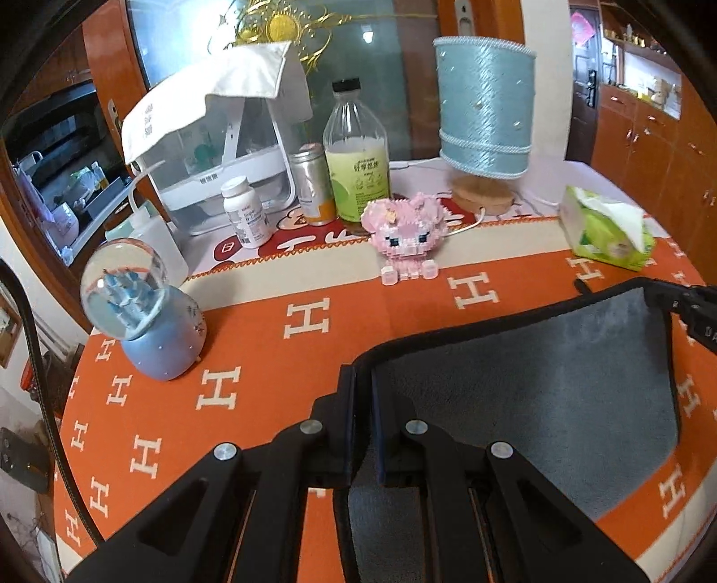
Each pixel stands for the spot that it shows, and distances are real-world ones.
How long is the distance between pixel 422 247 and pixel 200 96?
13.54 inches

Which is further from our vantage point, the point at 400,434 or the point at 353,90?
the point at 353,90

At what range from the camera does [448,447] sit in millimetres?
68

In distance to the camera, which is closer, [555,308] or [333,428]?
[333,428]

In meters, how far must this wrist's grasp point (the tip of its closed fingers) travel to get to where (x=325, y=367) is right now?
0.112

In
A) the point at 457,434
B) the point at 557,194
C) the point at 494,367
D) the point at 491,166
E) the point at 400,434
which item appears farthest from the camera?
the point at 557,194

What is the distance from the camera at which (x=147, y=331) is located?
0.668ft

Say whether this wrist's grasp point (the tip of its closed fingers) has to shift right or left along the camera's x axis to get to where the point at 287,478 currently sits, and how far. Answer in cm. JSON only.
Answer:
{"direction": "left", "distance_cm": 1.7}

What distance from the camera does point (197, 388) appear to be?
0.237 m

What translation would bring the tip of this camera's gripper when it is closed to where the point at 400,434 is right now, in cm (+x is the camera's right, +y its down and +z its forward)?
(1.4, 0.5, -5.4)

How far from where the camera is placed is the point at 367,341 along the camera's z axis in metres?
0.248

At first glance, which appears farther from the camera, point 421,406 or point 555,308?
point 555,308

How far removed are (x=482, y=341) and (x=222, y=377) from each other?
24.4cm

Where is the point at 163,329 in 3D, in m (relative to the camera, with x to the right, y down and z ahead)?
(-0.182, 0.024, 0.214)

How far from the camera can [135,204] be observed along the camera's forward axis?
0.883 feet

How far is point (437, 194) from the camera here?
1.333 feet

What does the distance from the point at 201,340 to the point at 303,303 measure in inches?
4.66

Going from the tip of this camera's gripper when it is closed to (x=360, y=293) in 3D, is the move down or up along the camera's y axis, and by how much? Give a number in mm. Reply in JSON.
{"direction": "up", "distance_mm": 46}

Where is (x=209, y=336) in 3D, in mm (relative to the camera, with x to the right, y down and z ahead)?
(-167, 37, 280)

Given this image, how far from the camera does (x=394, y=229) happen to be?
0.250 meters

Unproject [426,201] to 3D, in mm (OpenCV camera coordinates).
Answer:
(67, -98, 245)

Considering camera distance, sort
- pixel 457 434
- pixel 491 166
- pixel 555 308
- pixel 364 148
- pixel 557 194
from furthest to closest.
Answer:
1. pixel 557 194
2. pixel 491 166
3. pixel 364 148
4. pixel 555 308
5. pixel 457 434

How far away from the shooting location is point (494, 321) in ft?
0.753

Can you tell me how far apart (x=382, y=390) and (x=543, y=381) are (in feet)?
0.549

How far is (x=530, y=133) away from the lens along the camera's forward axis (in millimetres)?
254

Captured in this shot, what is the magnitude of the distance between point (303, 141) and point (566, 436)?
495 mm

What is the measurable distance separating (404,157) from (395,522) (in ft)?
2.112
